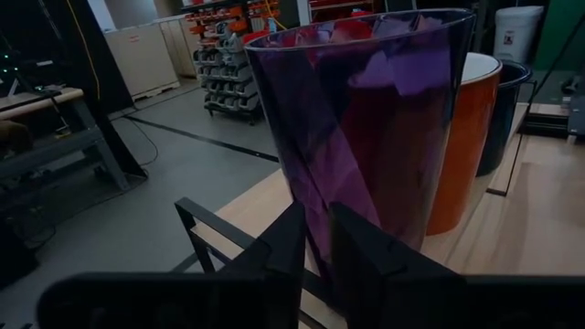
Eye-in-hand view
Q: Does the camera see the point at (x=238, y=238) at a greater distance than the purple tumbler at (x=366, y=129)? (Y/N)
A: Y
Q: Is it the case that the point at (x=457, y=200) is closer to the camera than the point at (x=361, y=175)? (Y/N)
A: N
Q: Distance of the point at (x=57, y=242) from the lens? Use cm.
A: 181.6 centimetres, roughly.
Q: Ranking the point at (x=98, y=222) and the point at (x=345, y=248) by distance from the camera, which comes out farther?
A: Looks like the point at (x=98, y=222).
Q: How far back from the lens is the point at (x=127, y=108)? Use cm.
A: Somewhere near 413.5 centimetres.
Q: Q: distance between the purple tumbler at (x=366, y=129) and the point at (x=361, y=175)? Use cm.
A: approx 2.0 centimetres
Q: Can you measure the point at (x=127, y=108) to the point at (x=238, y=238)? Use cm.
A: 460.0 centimetres
